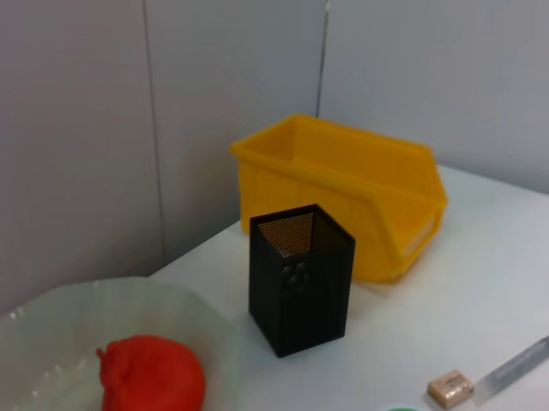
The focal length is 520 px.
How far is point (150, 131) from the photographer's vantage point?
1.869ft

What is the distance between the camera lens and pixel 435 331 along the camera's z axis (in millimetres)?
506

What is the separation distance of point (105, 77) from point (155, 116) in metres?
0.081

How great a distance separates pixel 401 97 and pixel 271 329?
51.5 centimetres

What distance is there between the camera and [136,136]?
555 mm

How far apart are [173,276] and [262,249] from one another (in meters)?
0.157

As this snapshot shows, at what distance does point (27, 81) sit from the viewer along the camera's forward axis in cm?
43.1

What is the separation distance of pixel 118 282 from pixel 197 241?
240 mm

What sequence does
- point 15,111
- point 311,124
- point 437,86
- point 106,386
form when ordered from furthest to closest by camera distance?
1. point 437,86
2. point 311,124
3. point 15,111
4. point 106,386

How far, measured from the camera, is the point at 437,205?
59.9 centimetres

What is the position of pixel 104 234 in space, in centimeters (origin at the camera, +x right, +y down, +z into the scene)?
(-17.5, 2.9, 55.8)

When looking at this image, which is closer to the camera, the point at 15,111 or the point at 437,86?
the point at 15,111

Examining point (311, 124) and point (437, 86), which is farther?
point (437, 86)

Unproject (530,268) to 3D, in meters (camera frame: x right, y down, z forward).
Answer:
(0.298, 0.070, 0.601)

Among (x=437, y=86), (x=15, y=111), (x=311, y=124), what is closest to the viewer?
(x=15, y=111)

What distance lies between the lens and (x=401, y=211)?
2.047 feet

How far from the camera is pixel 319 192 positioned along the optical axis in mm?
543

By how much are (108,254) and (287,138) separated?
26.1 centimetres

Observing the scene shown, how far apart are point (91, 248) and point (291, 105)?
1.350ft

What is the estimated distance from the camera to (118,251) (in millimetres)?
587

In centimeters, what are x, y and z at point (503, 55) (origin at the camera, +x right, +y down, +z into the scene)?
(33.3, -21.6, 74.5)

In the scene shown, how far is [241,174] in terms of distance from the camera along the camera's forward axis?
600 millimetres

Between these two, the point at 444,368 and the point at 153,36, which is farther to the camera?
the point at 153,36
